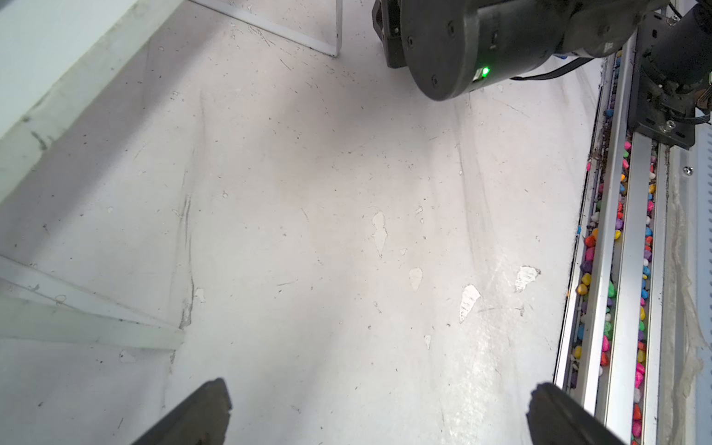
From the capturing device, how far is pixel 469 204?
0.916 feet

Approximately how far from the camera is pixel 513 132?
0.31m

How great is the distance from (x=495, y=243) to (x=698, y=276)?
0.20m

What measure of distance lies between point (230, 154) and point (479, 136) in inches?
9.39

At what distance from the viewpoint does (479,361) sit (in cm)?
23.1

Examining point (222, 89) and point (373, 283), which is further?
point (222, 89)

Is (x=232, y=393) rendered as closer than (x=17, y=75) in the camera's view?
No

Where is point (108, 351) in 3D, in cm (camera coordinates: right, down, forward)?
(-16.6, 8.2, 22.6)

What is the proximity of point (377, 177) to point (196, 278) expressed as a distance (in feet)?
0.54

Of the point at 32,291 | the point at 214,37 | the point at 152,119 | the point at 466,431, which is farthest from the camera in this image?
the point at 214,37

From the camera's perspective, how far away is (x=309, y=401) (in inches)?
8.61

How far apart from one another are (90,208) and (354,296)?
0.21 meters

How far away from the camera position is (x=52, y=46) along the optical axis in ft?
0.35

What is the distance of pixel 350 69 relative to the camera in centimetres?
32.8

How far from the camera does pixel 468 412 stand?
219 mm

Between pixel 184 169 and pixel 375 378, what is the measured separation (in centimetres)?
22.2

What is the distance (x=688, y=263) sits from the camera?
26.5cm

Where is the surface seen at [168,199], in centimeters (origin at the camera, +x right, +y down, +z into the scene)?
(-15.0, -1.8, 26.7)

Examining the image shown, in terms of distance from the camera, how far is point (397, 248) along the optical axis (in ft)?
0.86

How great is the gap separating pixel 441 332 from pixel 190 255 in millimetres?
201

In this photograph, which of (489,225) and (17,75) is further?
(489,225)

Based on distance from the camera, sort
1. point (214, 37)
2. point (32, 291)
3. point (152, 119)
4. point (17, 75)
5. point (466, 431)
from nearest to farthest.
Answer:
point (17, 75) → point (466, 431) → point (32, 291) → point (152, 119) → point (214, 37)

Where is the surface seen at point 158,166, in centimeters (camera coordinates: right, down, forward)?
(-16.4, -4.4, 27.7)
